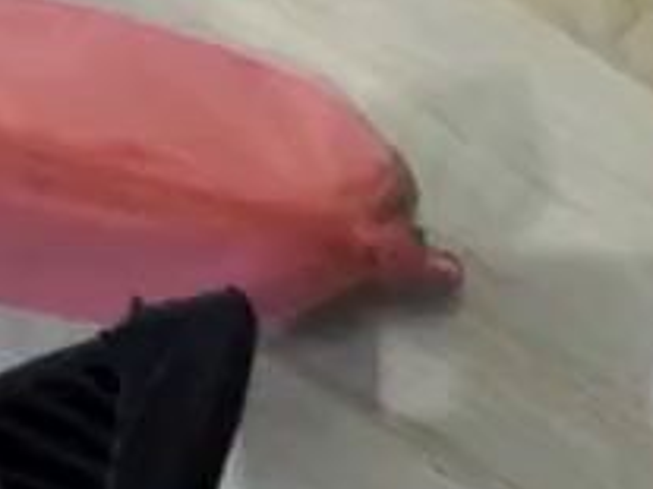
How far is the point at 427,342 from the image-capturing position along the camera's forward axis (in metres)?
0.363

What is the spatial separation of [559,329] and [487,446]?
0.143 ft

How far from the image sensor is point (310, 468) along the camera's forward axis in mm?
363

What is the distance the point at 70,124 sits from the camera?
30.7cm

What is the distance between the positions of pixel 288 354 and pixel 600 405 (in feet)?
0.327

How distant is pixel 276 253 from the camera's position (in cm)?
30.9

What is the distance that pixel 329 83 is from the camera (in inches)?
14.38

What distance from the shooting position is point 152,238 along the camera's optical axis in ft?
1.010

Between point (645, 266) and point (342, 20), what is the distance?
0.124 m

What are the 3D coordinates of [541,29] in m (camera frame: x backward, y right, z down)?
(-0.364, 0.069, -0.069)

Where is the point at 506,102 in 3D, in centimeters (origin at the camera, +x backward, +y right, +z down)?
(-36.4, 5.7, -4.5)

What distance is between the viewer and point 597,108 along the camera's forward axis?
36.3 centimetres

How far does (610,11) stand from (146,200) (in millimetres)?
161

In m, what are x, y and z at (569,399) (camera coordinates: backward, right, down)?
(-0.361, 0.077, 0.049)

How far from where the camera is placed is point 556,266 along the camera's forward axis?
0.362 metres

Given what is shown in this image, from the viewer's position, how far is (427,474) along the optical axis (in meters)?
0.362
